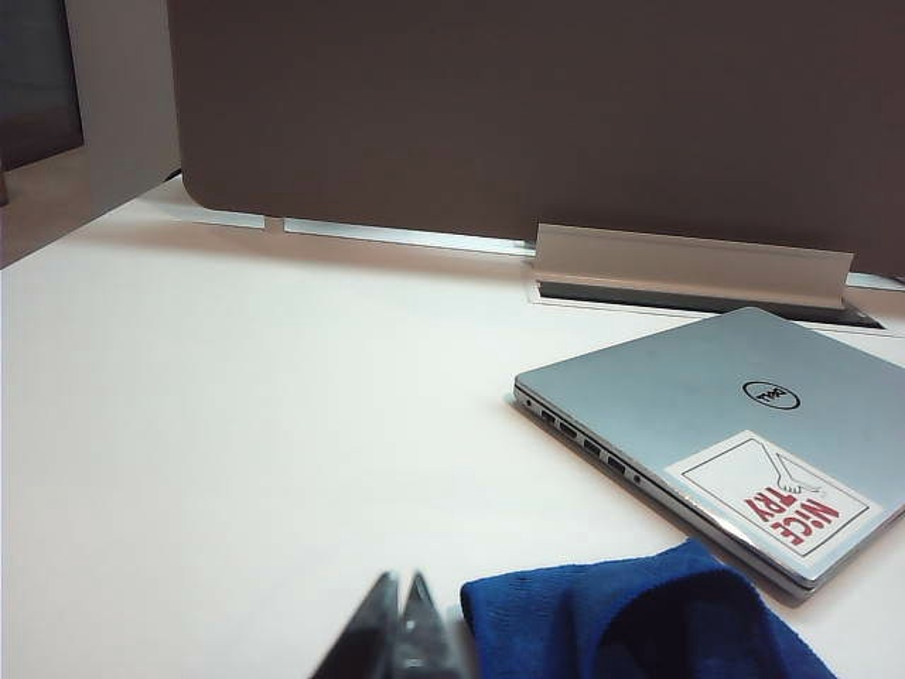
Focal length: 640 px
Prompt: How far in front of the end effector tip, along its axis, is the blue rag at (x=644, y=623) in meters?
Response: 0.108 m.

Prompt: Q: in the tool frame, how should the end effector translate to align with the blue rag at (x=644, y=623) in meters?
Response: 0.080 m to the right; 0.146 m down.

